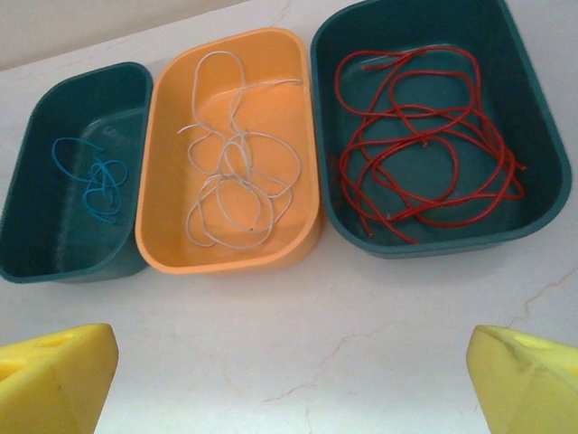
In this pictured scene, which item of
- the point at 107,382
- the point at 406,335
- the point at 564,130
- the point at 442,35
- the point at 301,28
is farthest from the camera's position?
the point at 301,28

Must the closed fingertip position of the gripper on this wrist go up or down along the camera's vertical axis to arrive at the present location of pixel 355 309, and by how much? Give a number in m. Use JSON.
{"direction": "down", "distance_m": 0.044}

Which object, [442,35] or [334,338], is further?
[442,35]

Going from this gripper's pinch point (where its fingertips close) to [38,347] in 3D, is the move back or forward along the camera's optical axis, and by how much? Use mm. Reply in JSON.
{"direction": "back", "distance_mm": 17}

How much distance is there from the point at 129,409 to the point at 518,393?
0.339m

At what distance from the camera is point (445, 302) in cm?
27.9

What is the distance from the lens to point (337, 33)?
343 millimetres

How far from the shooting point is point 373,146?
13.43 inches

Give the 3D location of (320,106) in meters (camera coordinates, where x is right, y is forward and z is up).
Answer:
(0.028, 0.300, 0.094)

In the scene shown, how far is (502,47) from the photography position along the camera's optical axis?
29.0 centimetres

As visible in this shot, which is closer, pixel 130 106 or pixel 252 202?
pixel 252 202

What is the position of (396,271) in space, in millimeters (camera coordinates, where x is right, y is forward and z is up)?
(91, 298, -46)

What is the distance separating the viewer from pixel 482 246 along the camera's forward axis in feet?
0.814

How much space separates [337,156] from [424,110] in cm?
9.8

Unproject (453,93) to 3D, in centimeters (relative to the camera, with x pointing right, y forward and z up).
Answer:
(16.0, 33.8, 11.8)

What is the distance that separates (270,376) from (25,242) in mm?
293

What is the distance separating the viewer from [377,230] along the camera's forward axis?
1.016 feet

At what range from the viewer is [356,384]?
0.906 ft

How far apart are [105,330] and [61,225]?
388mm

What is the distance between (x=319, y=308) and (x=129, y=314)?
0.633 ft

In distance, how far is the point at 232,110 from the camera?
0.407 metres

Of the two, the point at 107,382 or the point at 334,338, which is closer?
the point at 107,382

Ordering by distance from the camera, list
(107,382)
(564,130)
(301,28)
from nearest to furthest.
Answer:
(107,382)
(564,130)
(301,28)

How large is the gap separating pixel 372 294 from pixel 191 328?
0.169 meters

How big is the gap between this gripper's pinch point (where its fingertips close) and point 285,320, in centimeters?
22.3

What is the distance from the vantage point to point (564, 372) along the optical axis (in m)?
0.068

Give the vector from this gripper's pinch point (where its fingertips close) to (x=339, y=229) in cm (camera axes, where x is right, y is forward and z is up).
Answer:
(3.6, 16.3, 2.5)
